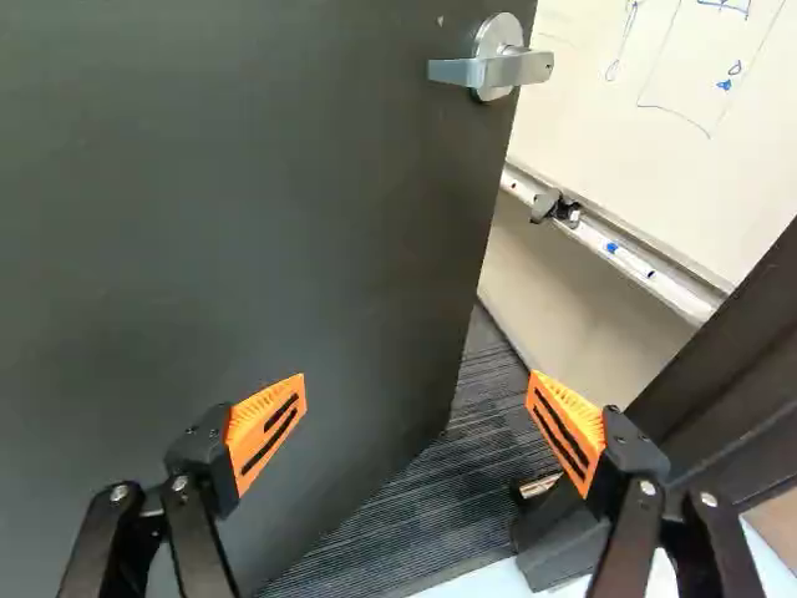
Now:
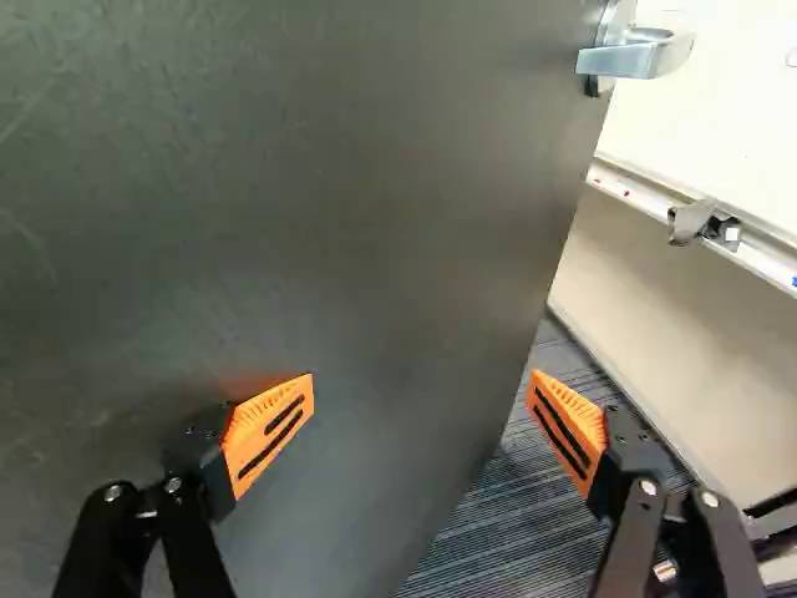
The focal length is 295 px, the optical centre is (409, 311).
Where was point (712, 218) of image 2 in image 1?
[561, 202]
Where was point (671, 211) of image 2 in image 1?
[535, 197]
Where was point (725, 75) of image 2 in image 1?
[570, 89]
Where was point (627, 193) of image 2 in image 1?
[513, 185]
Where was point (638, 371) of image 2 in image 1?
[538, 341]
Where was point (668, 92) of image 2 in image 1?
[538, 103]
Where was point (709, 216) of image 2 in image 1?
[557, 200]
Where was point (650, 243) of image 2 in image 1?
[543, 231]
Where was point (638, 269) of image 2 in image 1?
[536, 254]
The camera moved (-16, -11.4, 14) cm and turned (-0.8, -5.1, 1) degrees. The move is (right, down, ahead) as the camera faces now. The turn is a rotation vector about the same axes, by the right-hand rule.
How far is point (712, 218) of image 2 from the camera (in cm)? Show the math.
In image 1: (561, 202)
Lens distortion: too large to triangulate
Estimated depth ≈ 59.9 cm
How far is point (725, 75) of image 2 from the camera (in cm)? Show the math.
In image 1: (570, 89)
Lens distortion: too large to triangulate
Estimated depth ≈ 54.0 cm
